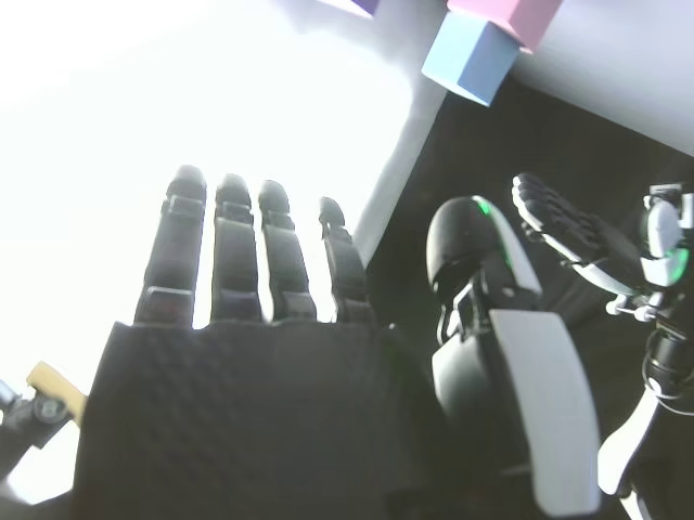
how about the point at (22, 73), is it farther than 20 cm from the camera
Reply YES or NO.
YES
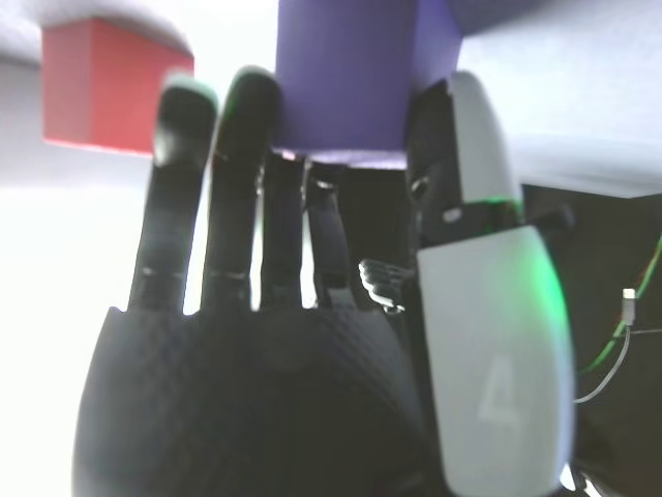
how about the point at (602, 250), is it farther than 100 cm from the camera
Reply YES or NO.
NO
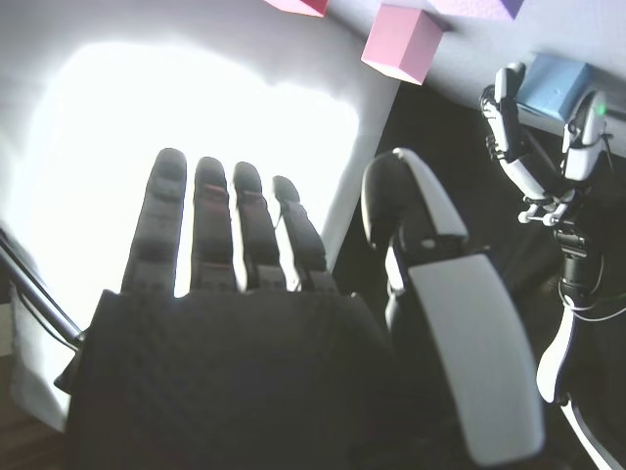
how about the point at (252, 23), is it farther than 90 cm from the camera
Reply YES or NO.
NO
